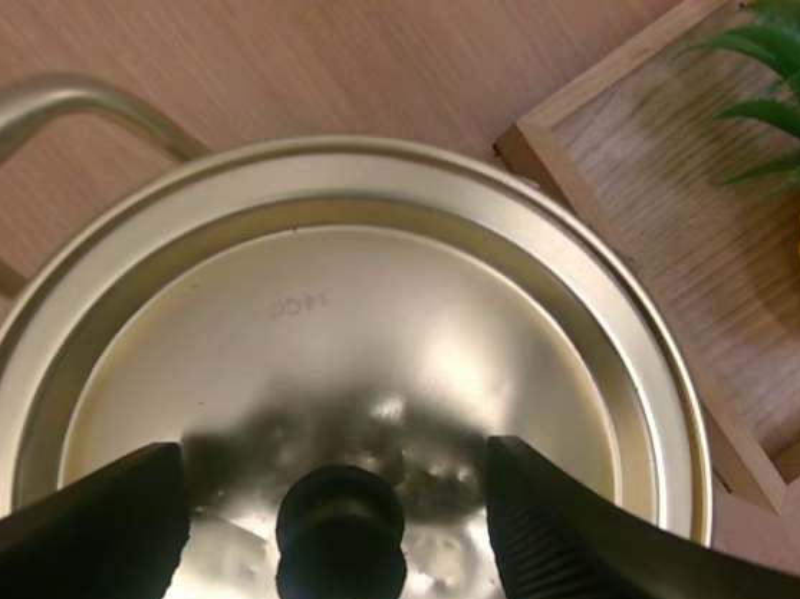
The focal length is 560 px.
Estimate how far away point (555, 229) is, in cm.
12.7
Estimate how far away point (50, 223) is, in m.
0.19
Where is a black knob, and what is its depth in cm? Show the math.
Pixel: (339, 548)
Opposite edges: (279, 550), (401, 550)
Apparent span = 401 - 279 = 122 px
Actual span ~ 2.3 cm
Distance from the camera = focal length * actual span / apparent span = 560 * 2.3 / 122 = 10.6 cm
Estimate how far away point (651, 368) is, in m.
0.13
